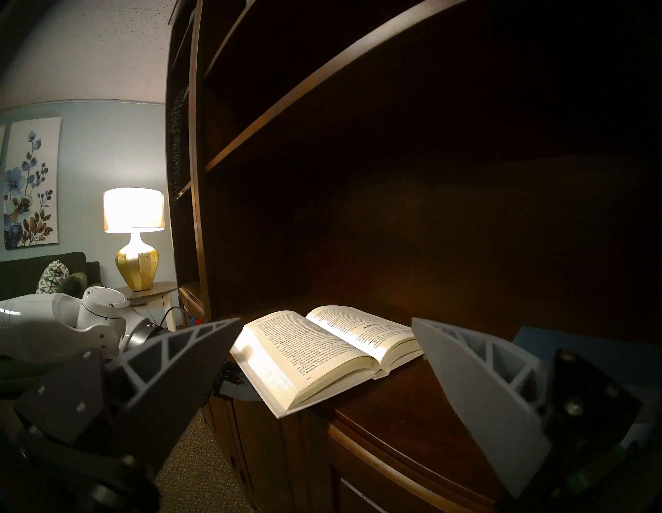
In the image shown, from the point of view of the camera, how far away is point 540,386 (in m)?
0.05

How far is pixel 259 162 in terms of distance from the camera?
1.878ft

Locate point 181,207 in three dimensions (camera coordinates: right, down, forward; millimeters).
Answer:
(-677, -221, 1123)

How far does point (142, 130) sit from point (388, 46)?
322.7 centimetres

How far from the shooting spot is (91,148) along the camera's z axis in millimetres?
2084

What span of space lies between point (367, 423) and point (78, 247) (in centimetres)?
308.7

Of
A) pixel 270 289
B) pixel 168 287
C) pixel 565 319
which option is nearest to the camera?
pixel 565 319

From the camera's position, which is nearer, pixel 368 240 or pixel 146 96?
pixel 368 240

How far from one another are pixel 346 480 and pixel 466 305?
339 millimetres

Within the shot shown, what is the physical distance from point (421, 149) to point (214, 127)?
1.769 feet

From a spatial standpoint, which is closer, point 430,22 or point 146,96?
point 430,22

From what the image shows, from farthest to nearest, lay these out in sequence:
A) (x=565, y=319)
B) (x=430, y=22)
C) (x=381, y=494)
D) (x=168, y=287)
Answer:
(x=168, y=287)
(x=565, y=319)
(x=381, y=494)
(x=430, y=22)

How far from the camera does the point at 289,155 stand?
0.54m

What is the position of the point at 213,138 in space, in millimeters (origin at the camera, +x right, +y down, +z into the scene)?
(-307, -314, 646)

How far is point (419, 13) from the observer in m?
0.16

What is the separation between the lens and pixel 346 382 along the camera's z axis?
318 millimetres

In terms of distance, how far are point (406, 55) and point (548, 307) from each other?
0.40m

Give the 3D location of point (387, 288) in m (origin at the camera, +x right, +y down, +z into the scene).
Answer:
(0.140, 0.079, 0.573)

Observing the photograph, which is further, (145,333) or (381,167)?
(381,167)

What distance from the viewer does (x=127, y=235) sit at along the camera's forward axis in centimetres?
237.0

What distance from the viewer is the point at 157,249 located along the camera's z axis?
2.41 m

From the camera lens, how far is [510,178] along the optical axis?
0.36 meters

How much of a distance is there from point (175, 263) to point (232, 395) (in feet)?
3.27
